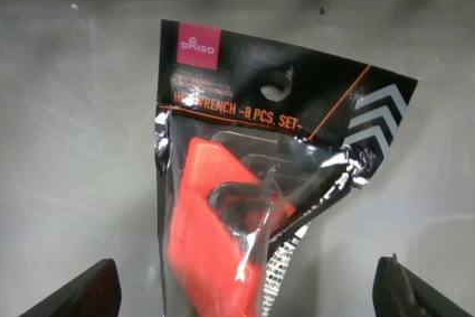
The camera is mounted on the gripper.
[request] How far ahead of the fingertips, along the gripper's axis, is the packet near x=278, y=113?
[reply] ~4.2 centimeters
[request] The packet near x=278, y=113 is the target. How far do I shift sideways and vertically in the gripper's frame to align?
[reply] 1.1 centimeters to the right, 3.0 centimeters up
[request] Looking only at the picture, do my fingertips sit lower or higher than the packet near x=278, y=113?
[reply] lower
